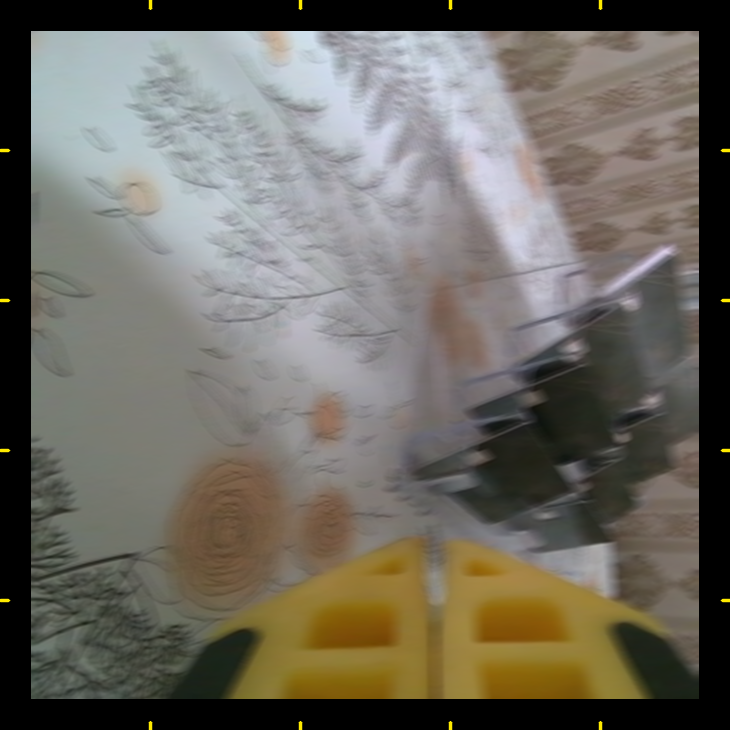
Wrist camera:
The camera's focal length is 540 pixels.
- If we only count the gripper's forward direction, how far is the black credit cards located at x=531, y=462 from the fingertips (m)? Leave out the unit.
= 0.133
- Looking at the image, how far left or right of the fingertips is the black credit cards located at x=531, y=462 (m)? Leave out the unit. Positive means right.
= 0.046
